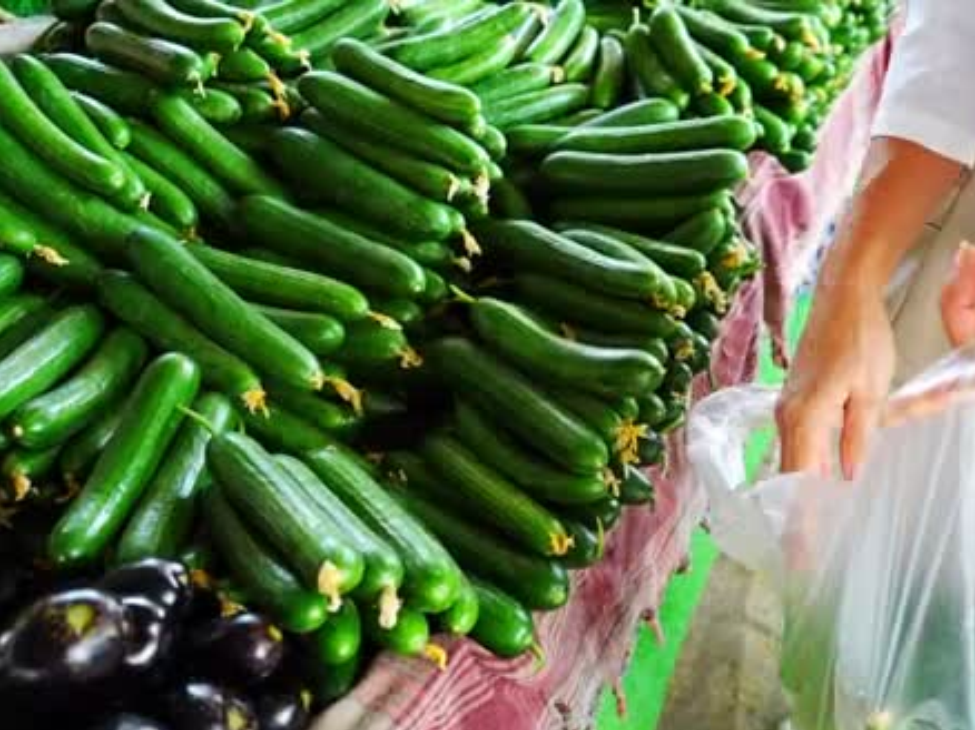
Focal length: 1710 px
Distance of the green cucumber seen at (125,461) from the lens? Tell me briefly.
Looking through the camera, the green cucumber seen at (125,461) is about 1.061 meters away.
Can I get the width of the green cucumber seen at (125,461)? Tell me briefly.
The physical width of the green cucumber seen at (125,461) comes out to 0.033 meters.
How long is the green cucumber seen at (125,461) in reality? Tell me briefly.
Tip to tip, the green cucumber seen at (125,461) measures about 0.151 meters.
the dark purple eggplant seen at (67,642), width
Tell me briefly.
The real width of the dark purple eggplant seen at (67,642) is roughly 0.065 meters.
